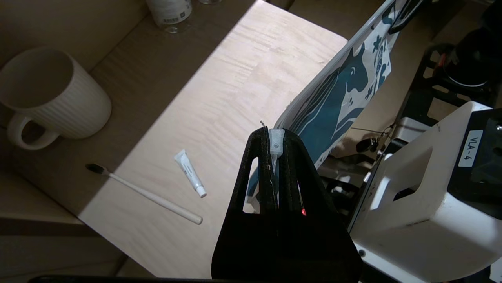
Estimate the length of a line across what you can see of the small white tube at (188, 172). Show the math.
Actual size: about 7.4 cm
Endpoints: (178, 152), (201, 197)
Size in the image = sqrt((201 - 178)^2 + (197 - 152)^2) = 51 px
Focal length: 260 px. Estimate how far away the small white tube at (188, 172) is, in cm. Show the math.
Depth = focal length * actual size / size in the image = 260 * 7.4 / 51 = 37.7 cm
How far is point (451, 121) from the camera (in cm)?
28.0
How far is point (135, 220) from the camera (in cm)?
33.7
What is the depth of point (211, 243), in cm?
33.0
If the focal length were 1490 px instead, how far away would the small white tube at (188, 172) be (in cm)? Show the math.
Depth = focal length * actual size / size in the image = 1490 * 7.4 / 51 = 216.2 cm
